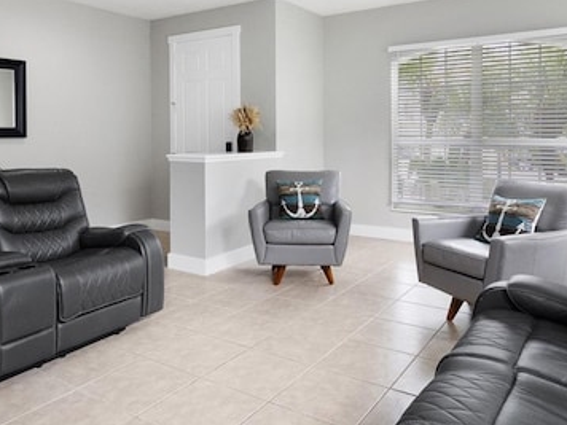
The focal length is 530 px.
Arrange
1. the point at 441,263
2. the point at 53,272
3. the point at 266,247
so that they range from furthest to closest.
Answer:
the point at 266,247
the point at 441,263
the point at 53,272

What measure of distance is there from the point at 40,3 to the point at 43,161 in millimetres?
1602

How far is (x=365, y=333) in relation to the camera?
3.36 m

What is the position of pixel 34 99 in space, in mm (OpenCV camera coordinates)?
(-2529, -1148, 5265)

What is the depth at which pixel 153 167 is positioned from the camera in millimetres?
6693

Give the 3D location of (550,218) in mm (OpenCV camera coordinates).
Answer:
(1752, 37, 3570)

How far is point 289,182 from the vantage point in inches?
184

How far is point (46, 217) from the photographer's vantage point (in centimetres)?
349

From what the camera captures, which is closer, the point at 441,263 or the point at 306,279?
the point at 441,263

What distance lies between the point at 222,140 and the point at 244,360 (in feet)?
11.3

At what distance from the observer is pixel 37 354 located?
9.14ft

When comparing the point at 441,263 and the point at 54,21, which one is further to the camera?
the point at 54,21

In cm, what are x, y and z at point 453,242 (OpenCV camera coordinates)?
(112, 20, 357)

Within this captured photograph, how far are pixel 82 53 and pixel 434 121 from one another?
3.91 metres

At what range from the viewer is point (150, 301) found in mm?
3456

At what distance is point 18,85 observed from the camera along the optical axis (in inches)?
200

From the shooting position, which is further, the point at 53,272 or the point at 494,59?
the point at 494,59

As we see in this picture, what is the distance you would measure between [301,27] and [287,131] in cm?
122

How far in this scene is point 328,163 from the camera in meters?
6.46

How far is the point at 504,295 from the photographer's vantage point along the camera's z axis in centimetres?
237

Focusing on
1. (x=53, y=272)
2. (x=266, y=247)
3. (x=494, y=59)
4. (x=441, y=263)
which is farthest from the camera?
(x=494, y=59)

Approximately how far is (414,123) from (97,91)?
3.57m

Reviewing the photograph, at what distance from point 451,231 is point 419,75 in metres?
2.60
